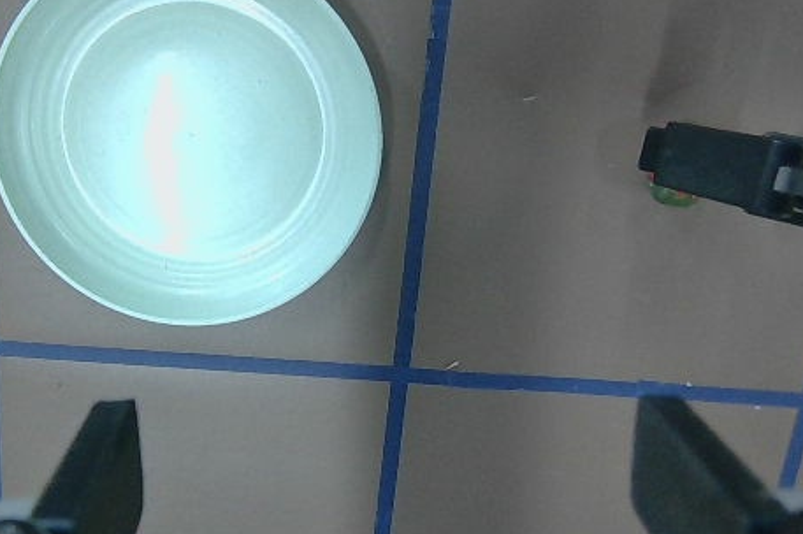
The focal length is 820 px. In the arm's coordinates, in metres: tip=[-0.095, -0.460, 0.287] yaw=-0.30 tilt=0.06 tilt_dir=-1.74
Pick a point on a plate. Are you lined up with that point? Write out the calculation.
Plate: pixel (185, 132)
Going straight down, the gripper lands at: (356, 152)
Error right in the image ≈ -0.088 m
Error up in the image ≈ 0.010 m
Image right, in the arm's axes = (cos(yaw), sin(yaw)) = (cos(-0.30), sin(-0.30)) = (0.955, -0.296)
Image up, in the arm's axes = (-sin(yaw), cos(yaw)) = (0.296, 0.955)
Move = error right × image right + error up × image up = -0.088 × (0.955, -0.296) + 0.010 × (0.296, 0.955) = (-0.081, 0.036) m
Goal = tip + move = (-0.095, -0.460) + (-0.081, 0.036) = (-0.176, -0.424) m
Distance to move = √((-0.081)² + 0.036²) = 0.089 m
Lined up (within 0.02 m)? 0.089 ≥ 0.02, so no
